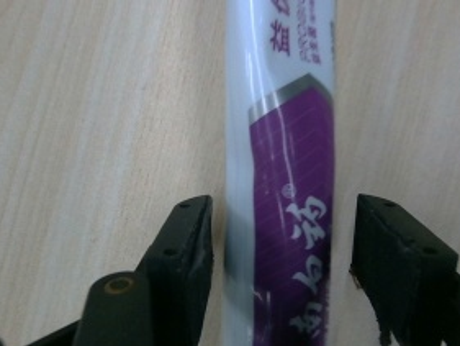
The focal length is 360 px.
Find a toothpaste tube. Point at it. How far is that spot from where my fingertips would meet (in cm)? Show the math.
Where the fingertips would meet: at (285, 220), depth ≈ 11.4 cm
Toothpaste tube: at (280, 76), depth ≈ 8.7 cm
Ahead = object depth - fingertip depth = 8.7 - 11.4 = -2.7 cm
Right of the fingertips ≈ -0.3 cm
Down from the fingertips ≈ -3.7 cm
Straight-line distance = sqrt(ahead^2 + right^2 + down^2) = sqrt((-2.7)^2 + (-0.3)^2 + (-3.7)^2) = 4.6 cm
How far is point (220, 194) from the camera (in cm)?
11.8
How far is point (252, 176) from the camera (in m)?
0.089
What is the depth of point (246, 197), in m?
0.091
